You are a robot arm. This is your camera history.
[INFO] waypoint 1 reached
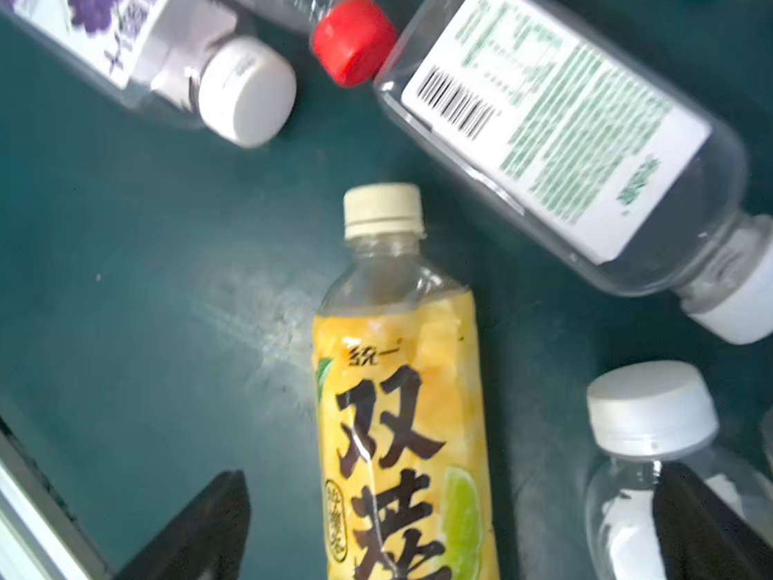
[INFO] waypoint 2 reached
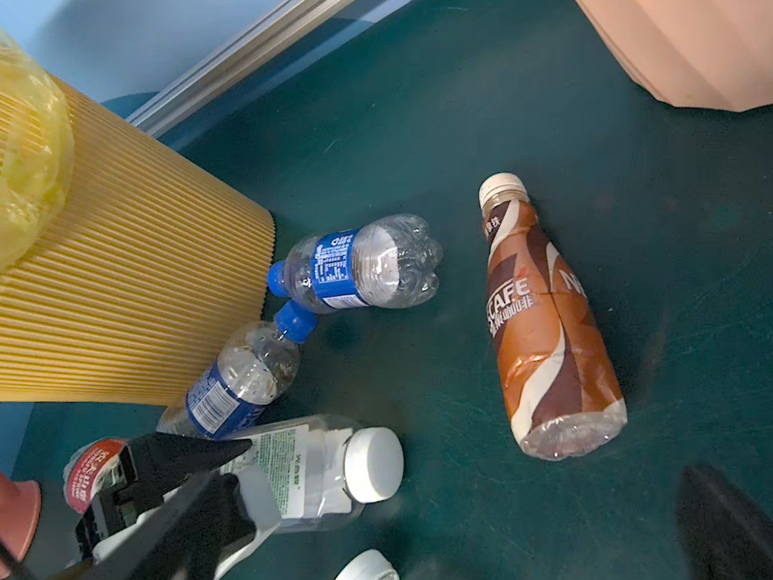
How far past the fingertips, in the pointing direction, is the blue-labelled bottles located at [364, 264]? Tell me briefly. Looks like 22cm.
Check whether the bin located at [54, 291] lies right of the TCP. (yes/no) No.
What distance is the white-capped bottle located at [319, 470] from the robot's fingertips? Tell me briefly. Around 24cm to the white-capped bottle located at [319, 470].
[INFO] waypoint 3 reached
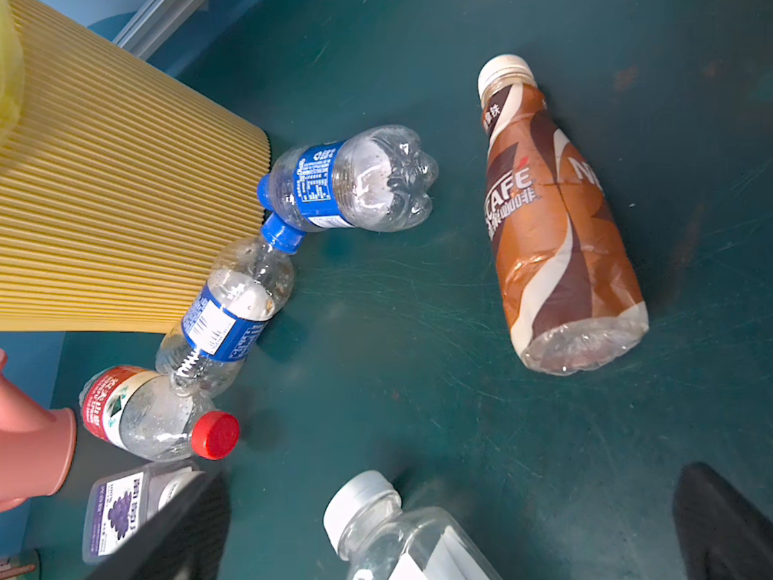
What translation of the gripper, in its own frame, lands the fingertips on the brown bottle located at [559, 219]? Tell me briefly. 5cm right, 0cm up and 11cm forward.
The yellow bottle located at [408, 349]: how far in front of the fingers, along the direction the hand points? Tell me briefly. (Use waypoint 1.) 6cm.
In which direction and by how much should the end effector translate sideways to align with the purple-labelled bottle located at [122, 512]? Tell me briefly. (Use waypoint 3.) For the purple-labelled bottle located at [122, 512]: 25cm left.
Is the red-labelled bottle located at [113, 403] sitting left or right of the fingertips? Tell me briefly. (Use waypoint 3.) My answer: left.
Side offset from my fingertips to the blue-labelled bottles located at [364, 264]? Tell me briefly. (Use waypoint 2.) My estimate is 4cm left.
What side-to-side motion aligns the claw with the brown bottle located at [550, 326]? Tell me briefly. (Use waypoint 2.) Roughly 6cm right.
